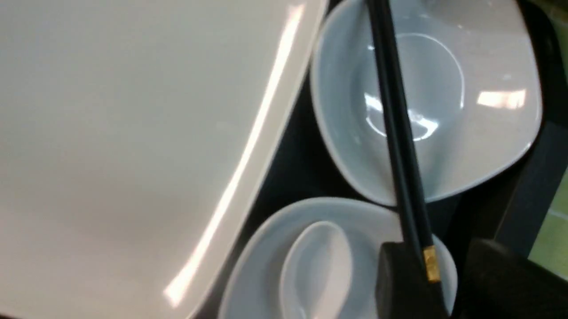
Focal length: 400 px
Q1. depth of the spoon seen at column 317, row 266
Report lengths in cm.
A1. 24.2

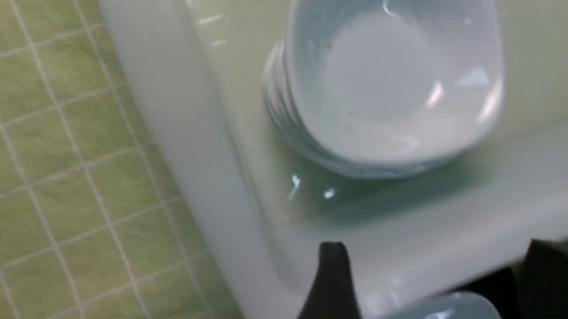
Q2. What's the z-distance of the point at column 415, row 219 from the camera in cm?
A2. 22.9

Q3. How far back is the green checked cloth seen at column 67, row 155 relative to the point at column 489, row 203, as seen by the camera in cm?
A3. 7.1

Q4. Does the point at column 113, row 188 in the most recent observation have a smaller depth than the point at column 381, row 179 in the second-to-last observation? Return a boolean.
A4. false

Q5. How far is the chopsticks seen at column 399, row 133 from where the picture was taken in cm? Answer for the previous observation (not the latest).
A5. 22.7

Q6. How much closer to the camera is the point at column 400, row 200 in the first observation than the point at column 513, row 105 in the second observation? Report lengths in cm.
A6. 11.6

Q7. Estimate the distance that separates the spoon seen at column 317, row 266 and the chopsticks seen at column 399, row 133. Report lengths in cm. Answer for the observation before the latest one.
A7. 9.2

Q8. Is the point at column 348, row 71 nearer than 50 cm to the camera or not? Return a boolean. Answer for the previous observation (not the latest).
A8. true

